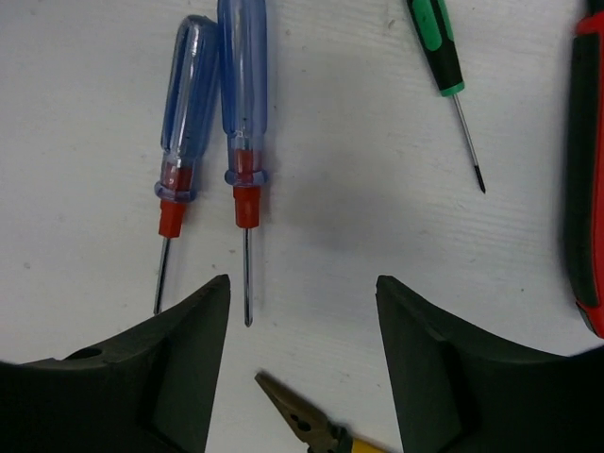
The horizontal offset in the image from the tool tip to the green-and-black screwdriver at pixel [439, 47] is 2.1 inches right.
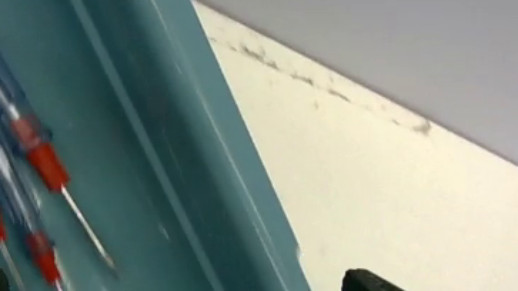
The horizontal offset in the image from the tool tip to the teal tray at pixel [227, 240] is 0.8 inches right.
